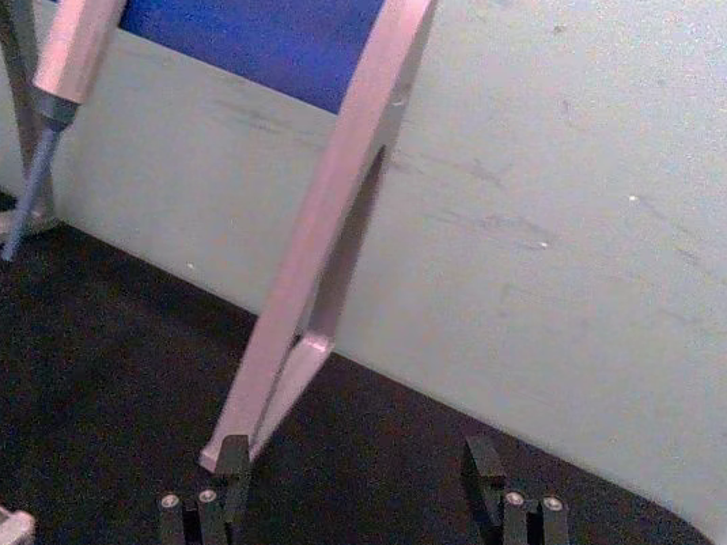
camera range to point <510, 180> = 15.0 inches
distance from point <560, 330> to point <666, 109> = 6.4 inches
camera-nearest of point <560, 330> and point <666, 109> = point <666, 109>
